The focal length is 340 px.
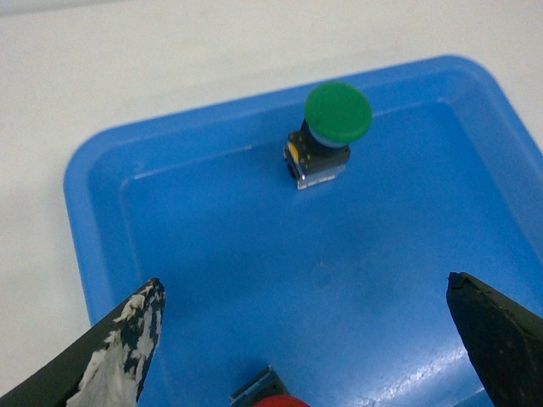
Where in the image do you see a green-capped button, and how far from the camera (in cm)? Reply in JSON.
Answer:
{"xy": [338, 113], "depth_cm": 18.5}

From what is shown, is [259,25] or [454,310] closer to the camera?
[454,310]

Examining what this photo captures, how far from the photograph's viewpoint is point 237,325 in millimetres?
215

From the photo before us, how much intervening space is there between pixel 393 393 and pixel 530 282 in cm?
13.8

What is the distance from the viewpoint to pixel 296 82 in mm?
279

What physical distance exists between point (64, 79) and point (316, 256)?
22.5 centimetres

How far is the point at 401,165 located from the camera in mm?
270

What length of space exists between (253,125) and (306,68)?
3.44 inches

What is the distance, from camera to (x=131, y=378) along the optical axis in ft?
0.263

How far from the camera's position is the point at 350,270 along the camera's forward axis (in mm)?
237

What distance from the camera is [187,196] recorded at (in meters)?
0.235

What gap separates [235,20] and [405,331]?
11.04 inches

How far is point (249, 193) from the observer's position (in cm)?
24.2

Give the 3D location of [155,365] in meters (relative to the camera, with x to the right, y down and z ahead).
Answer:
(-0.073, 0.089, 0.199)

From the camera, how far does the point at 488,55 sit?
1.063 ft

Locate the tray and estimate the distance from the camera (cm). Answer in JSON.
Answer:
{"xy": [94, 220], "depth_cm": 19.5}

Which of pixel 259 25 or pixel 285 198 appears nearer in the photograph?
pixel 285 198

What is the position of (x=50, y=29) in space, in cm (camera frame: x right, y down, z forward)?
(-17.8, -14.3, 26.2)

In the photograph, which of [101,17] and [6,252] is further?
[101,17]
